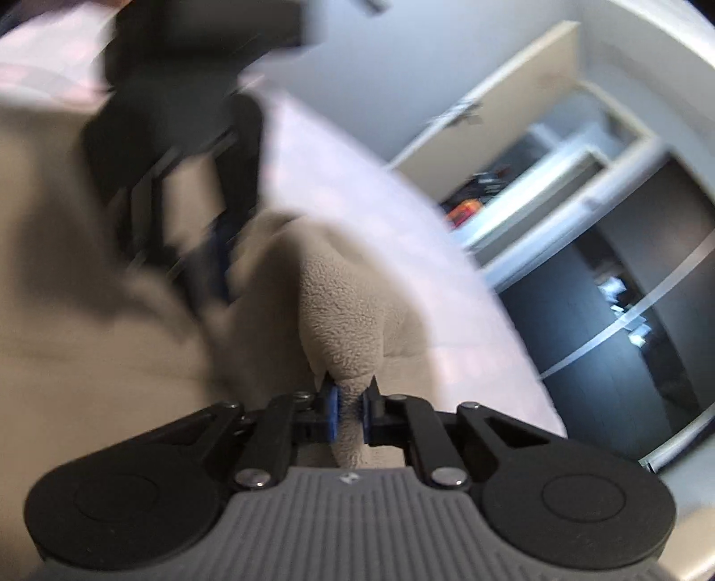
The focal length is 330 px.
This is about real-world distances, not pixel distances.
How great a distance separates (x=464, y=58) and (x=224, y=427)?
7.220ft

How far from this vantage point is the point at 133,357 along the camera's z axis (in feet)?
0.547

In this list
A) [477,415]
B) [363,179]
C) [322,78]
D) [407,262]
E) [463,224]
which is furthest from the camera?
[463,224]

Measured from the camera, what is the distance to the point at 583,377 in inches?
68.60

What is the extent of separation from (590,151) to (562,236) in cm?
175.2

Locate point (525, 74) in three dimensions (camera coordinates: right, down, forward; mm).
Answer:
(1146, -1492, 1619)

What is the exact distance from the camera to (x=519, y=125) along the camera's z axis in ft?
6.935

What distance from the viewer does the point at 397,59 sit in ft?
4.944

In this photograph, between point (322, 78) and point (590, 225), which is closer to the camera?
point (322, 78)

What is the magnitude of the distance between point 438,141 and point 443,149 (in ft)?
0.388

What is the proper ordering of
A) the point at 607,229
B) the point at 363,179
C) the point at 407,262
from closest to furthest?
the point at 407,262 → the point at 363,179 → the point at 607,229

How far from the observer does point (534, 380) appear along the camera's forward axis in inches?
42.20

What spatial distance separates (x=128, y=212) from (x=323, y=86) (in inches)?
71.22

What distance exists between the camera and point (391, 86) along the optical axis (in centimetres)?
164.4

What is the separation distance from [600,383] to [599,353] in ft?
0.626

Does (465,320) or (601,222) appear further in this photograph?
(601,222)

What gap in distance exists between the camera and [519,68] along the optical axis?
1550 mm

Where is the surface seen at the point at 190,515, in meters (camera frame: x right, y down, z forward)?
(-0.027, 0.037, 0.044)

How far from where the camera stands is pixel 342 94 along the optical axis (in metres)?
1.626

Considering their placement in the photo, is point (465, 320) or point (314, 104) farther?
point (314, 104)

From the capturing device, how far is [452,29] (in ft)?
4.527

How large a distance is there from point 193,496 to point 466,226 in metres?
3.903

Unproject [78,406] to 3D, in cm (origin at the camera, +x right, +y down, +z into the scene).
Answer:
(-14.2, 5.5, 12.5)
